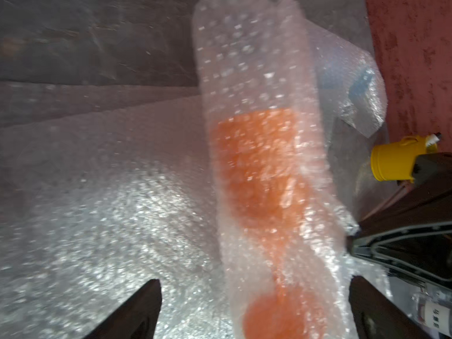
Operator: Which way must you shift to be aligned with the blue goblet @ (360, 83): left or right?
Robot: right
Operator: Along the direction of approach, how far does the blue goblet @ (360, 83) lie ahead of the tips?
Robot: approximately 0.368 m
